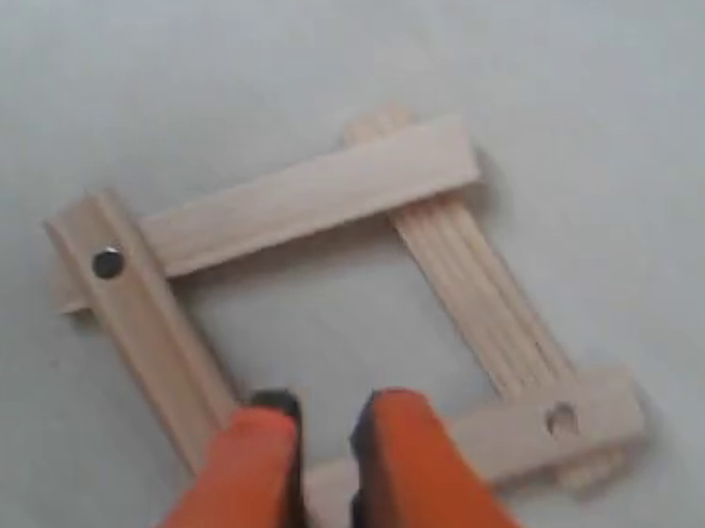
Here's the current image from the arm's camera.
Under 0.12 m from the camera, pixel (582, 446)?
No

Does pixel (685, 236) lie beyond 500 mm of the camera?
No

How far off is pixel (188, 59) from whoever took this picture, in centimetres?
Approximately 23.8 cm

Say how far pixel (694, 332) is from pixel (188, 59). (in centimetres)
Approximately 14.8 cm

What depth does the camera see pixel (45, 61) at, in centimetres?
Approximately 23.8 cm

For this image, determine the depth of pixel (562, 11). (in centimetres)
Approximately 23.9 cm

